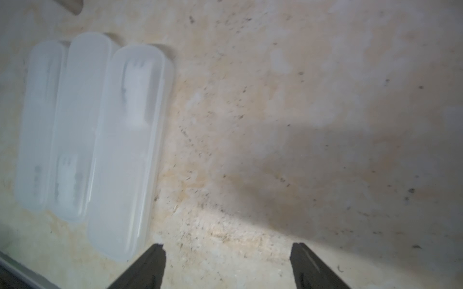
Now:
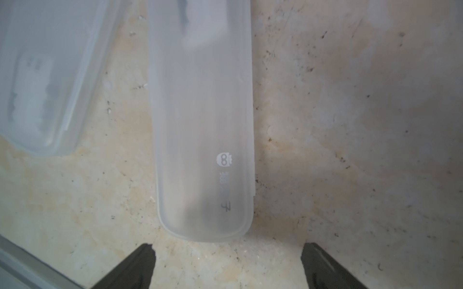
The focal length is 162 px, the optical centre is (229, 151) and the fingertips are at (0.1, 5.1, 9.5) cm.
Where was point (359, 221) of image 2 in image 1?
[310, 229]
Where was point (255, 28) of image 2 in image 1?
[197, 98]
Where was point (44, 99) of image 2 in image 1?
[74, 184]
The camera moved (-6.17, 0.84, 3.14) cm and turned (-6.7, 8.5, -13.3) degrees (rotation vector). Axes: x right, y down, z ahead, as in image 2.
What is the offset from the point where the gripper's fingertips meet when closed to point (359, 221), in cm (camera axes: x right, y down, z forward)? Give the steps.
Same point in image 1: (310, 229)
Lens distortion: small
Corrected for the turn = (310, 229) rotated by (6.7, -8.5, 13.3) degrees = (263, 216)
Disparity in x = 263 - 359 = -96 px
Pixels from centre = 263 - 229 = 34 px
Depth = (focal length * move right - pixels from centre * move ahead) / disparity = (162 * (-6.17) - 34 * 3.14) / (-96) = (-999.54 - 106.76) / (-96) = -1106.3 / (-96) = 11.5 cm
Right of the camera: about 9.2 cm
Down from the camera: about 4.7 cm
From the fingertips = (right, down, depth) - fingertips = (9.2, 4.7, 11.5) - (0.1, 5.1, 9.5) = (9.1, -0.4, 2.0) cm
Would the fingertips close on that exact spot? no
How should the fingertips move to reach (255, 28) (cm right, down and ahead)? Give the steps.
Same point in image 1: (197, 98)
Lens distortion: small
Corrected for the turn = (197, 98) rotated by (6.7, -8.5, 13.3) degrees = (186, 64)
Disparity in x = 186 - 255 = -69 px
Pixels from centre = 186 - 229 = -43 px
Depth = (focal length * move right - pixels from centre * move ahead) / disparity = (162 * (-6.17) - (-43) * 3.14) / (-69) = (-999.54 - (-135.02)) / (-69) = -864.52 / (-69) = 12.5 cm
Right of the camera: about 2.0 cm
Down from the camera: about -8.9 cm
From the fingertips = (right, down, depth) - fingertips = (2.0, -8.9, 12.5) - (0.1, 5.1, 9.5) = (1.9, -14.0, 3.0) cm
Would the fingertips close on that exact spot? no
